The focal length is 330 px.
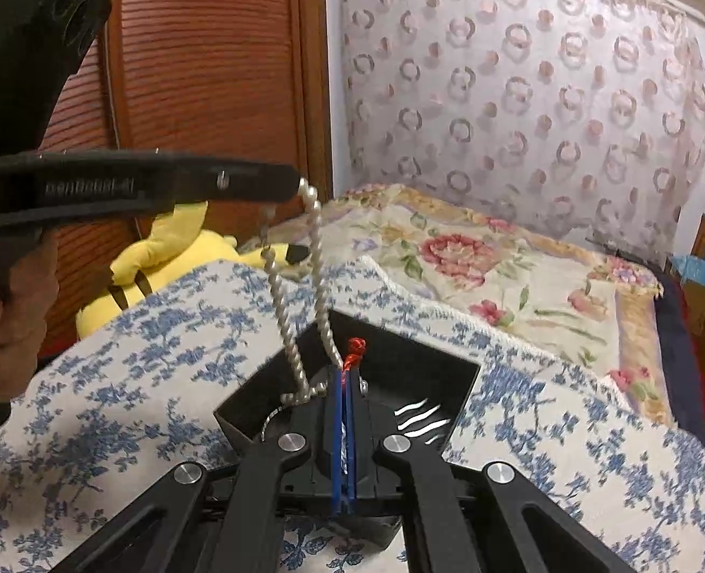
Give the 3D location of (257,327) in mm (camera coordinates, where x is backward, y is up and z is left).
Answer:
(-335, -43, 99)

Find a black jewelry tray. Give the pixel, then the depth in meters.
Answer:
(441, 368), 0.228 meters

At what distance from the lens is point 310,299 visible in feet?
1.22

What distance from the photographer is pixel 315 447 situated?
0.264 feet

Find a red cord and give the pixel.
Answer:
[354,351]

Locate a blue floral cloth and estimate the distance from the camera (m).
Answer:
(129, 389), 0.256 m

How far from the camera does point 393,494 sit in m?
0.07

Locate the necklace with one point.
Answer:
(318, 276)

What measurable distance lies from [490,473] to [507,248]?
1128 millimetres

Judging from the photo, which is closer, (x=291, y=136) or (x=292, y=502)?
(x=292, y=502)

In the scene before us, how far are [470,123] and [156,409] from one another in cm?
198.6

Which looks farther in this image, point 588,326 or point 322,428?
point 588,326

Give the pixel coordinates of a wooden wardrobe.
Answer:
(215, 66)

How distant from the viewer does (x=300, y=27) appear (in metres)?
0.95

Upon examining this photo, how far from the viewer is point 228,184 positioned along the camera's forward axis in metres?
0.12

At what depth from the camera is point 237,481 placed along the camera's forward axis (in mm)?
63

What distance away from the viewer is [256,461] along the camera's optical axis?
0.07 metres

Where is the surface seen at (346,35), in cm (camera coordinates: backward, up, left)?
(-172.5, 165.9, 2.9)

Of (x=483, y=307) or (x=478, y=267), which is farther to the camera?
(x=478, y=267)

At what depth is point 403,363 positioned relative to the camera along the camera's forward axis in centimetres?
24.7

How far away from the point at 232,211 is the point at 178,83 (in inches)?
18.31

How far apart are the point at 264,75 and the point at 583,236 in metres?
1.86
